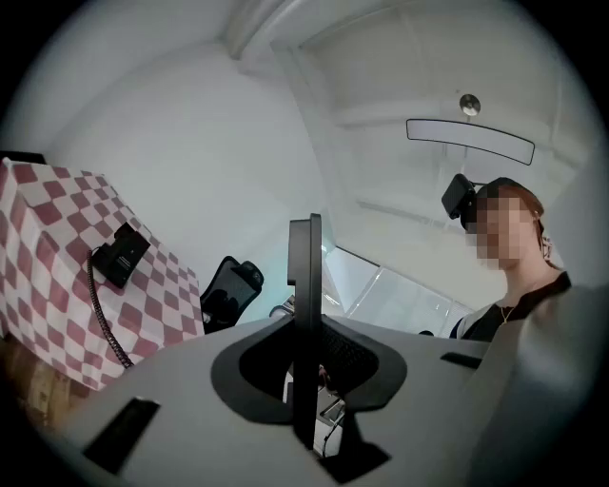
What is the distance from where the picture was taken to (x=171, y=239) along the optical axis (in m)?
0.982

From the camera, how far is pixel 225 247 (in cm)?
132.2

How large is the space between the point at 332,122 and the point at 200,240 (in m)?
2.178

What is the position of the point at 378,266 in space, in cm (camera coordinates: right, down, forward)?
(101.1, 26.6, 184.1)

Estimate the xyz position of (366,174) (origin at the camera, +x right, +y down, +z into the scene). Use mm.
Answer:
(938, -1097, 1934)

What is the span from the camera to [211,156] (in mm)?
980

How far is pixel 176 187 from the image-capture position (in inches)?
35.10

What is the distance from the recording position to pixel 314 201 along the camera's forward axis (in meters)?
1.836

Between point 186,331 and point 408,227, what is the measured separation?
2.411 meters

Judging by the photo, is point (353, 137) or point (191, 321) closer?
point (191, 321)

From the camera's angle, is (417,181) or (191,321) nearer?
(191,321)

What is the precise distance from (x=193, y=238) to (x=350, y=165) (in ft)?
7.487

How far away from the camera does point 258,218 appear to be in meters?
1.447

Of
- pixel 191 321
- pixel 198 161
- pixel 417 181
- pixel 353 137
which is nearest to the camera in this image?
pixel 191 321

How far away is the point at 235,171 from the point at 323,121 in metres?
1.346

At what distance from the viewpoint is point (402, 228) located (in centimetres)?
182.0

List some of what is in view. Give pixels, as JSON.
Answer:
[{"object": "table", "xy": [57, 266]}, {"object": "telephone", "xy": [120, 252]}]

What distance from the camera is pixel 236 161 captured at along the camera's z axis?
1123 mm
